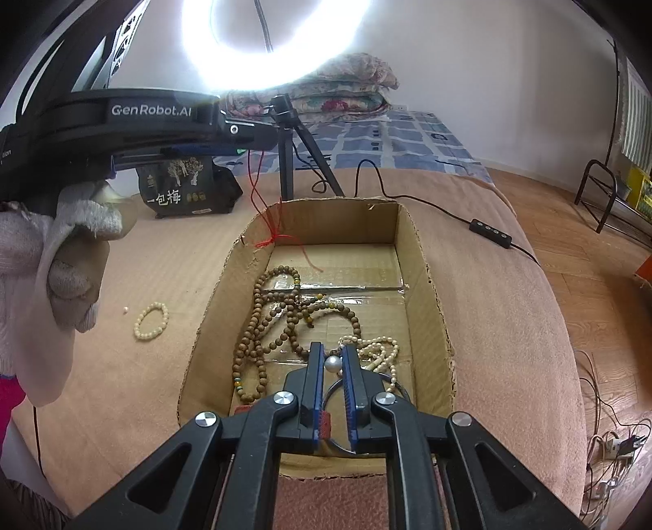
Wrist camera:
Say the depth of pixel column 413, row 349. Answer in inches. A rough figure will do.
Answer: 8 inches.
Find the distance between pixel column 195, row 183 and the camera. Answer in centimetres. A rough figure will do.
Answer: 38 centimetres.
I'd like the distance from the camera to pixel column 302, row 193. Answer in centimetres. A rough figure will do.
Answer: 44 centimetres.
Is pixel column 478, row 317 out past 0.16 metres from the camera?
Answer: Yes.
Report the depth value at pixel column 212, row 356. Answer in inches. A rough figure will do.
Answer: 7 inches.
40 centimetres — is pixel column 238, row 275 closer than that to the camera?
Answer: Yes.
